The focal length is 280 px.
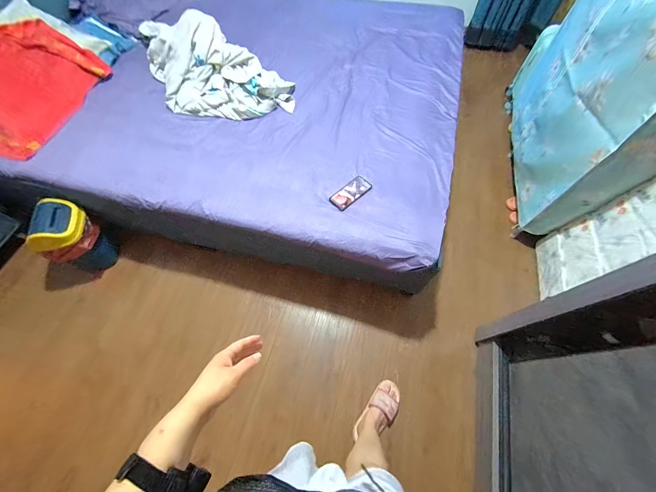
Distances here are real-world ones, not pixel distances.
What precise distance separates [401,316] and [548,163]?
94.8 cm

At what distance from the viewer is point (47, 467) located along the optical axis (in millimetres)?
1151

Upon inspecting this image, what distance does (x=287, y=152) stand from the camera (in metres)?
1.20

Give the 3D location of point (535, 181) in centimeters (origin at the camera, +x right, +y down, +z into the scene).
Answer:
(99.7, -30.8, 133.8)

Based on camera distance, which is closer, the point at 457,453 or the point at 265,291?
the point at 457,453

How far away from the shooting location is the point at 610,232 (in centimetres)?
107.1

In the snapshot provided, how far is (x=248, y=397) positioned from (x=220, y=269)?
61.0 cm

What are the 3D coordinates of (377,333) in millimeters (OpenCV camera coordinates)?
(232, 410, 1309)

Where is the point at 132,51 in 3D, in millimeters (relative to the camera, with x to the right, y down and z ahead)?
(-1105, -1103, 1578)

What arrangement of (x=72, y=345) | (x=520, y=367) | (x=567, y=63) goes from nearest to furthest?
(x=520, y=367) < (x=567, y=63) < (x=72, y=345)

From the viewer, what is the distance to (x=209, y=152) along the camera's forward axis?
1228 mm

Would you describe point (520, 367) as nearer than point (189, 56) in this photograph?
Yes

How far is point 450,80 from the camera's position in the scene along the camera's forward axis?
4.619 feet

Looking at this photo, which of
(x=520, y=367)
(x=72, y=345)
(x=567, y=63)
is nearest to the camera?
(x=520, y=367)

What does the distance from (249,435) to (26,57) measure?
6.798 ft

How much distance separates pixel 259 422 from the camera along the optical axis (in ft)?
3.70

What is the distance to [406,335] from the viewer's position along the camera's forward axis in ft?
4.24

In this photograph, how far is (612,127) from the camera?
915mm

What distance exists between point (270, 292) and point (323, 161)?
0.70m

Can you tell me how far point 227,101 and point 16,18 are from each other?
1.10 m

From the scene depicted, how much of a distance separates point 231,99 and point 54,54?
98.1 centimetres

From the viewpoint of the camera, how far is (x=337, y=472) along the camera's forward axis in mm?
443
